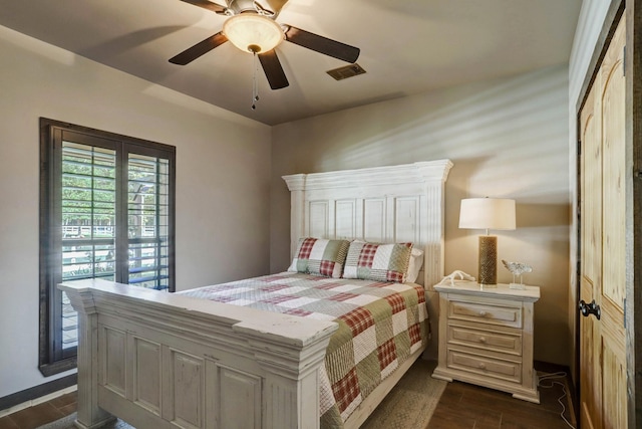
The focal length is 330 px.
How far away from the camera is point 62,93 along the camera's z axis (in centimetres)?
256

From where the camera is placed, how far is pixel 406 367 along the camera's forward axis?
2496mm

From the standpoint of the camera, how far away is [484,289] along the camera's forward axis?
2.52m

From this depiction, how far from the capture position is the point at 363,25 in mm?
2238

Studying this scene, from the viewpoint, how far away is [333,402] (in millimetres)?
1387

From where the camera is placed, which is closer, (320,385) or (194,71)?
(320,385)

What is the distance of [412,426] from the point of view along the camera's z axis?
200cm

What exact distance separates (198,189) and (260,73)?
1.38m

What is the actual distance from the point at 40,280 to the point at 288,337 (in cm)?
240

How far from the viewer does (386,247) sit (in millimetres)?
3090

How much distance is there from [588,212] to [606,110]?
0.67 metres

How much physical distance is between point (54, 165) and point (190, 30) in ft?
4.69

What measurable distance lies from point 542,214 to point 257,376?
8.83ft

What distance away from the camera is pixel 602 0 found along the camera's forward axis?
1440mm

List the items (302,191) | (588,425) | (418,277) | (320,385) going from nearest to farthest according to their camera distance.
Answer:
(320,385) → (588,425) → (418,277) → (302,191)

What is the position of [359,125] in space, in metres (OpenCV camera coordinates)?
(0.44, -1.02, 3.78)

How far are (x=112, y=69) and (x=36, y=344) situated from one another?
225 cm

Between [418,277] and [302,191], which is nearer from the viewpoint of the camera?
[418,277]

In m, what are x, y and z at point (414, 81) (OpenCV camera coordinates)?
(0.88, -1.25, 3.11)

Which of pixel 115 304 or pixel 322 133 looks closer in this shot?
pixel 115 304

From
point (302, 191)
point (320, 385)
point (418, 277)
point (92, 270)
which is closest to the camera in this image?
point (320, 385)

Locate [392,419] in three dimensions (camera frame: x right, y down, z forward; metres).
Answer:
(0.45, 1.28, 2.07)

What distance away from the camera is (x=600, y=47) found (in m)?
1.40
